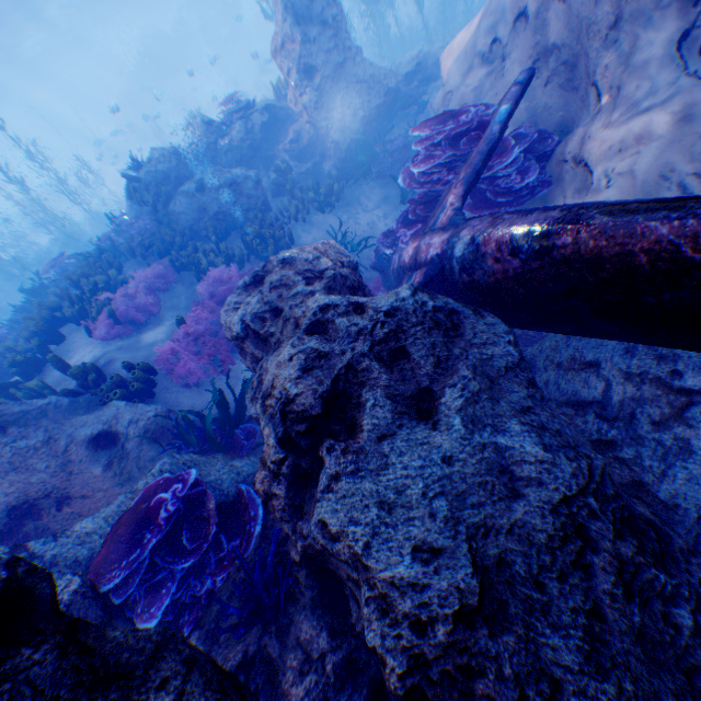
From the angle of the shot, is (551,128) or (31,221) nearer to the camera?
(551,128)

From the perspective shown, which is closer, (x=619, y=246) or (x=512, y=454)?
(x=619, y=246)

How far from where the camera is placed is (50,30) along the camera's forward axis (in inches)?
1332

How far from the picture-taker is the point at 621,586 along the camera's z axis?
5.73 feet

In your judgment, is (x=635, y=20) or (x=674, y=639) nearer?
(x=674, y=639)

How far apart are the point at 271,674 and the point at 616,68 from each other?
278 inches

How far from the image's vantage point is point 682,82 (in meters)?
3.72

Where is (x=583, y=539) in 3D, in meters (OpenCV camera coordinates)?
(1.21, 0.98, 1.83)

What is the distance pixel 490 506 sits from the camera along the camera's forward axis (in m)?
1.88

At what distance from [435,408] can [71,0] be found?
1903 inches

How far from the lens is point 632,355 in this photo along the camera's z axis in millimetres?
2887

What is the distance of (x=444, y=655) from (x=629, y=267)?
1934 millimetres

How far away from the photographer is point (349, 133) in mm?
9961

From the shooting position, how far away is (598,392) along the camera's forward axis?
295 centimetres

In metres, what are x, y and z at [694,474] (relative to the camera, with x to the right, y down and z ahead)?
(2.35, 0.85, 2.39)

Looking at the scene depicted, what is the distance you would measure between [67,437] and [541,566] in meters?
6.03

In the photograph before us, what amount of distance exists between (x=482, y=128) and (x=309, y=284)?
12.3ft

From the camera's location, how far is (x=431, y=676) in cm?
151

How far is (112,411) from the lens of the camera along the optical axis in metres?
5.64

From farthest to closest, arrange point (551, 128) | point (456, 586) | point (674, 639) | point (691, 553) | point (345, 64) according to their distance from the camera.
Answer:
point (345, 64), point (551, 128), point (691, 553), point (674, 639), point (456, 586)

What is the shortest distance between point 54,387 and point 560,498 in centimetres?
855

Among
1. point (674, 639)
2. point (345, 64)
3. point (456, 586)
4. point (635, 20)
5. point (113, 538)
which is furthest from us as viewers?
point (345, 64)

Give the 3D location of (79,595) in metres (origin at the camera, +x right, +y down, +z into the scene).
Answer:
(-1.94, 1.75, 2.50)
